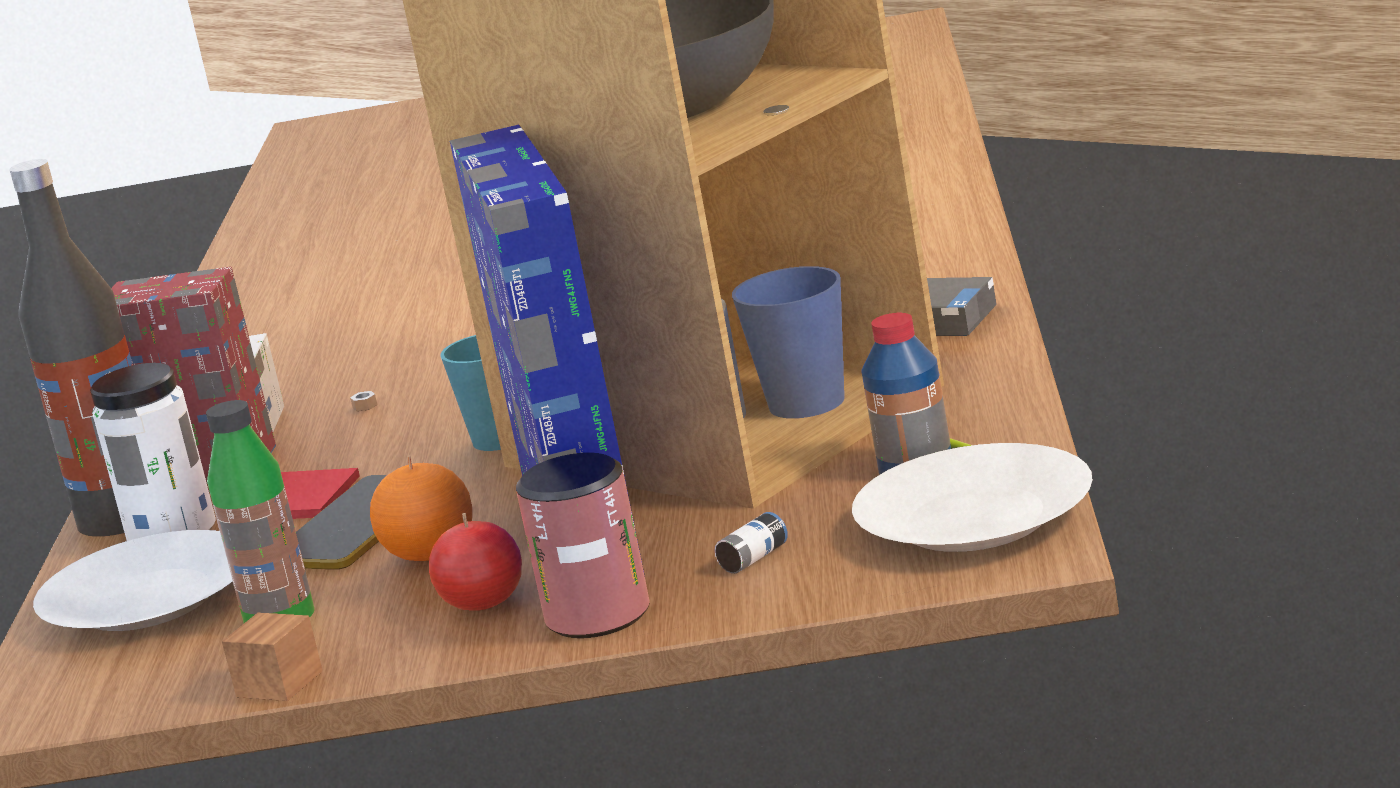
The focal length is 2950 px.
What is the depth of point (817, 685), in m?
3.889
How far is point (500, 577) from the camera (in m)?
2.070
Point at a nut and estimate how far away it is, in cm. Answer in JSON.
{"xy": [363, 401], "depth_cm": 252.7}
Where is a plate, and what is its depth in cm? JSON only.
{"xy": [136, 582], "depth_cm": 225.0}
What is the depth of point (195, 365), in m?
2.396
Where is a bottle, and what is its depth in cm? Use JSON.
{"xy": [254, 517], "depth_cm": 209.5}
